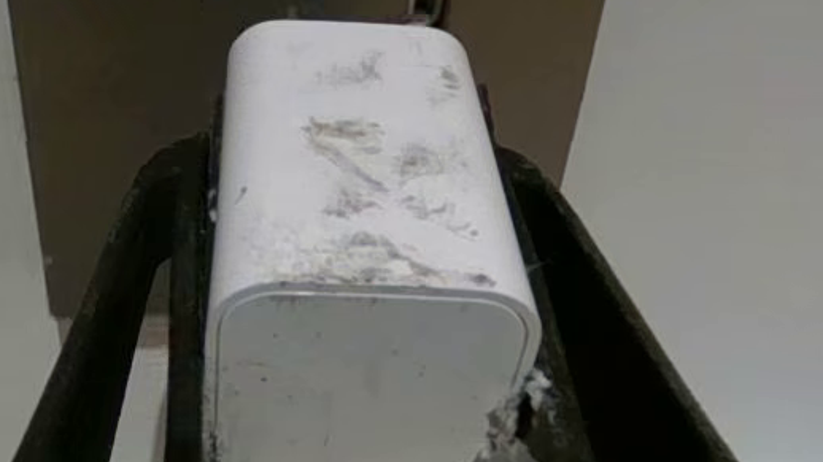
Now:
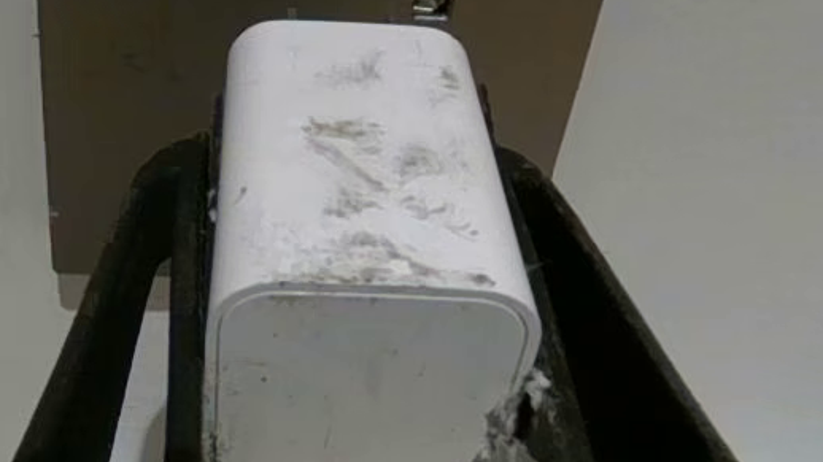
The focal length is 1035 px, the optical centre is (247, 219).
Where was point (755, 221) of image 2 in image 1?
[772, 217]
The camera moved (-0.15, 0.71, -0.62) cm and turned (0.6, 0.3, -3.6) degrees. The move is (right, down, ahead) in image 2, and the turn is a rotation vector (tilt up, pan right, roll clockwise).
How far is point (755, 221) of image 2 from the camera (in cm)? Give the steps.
Same point in image 1: (772, 217)
Lens distortion: small
With the camera's turn undone = (772, 217) rotated by (-0.6, -0.3, 3.6) degrees = (764, 261)
Parallax in y = 261 - 221 = 40 px
Pixels from centre = 261 - 219 = 42 px
Depth = (focal length * move down - pixels from centre * move ahead) / parallax = (1035 * 0.71 - 42 * (-0.62)) / 40 = (734.85 - (-26.04)) / 40 = 760.89 / 40 = 19.0 cm
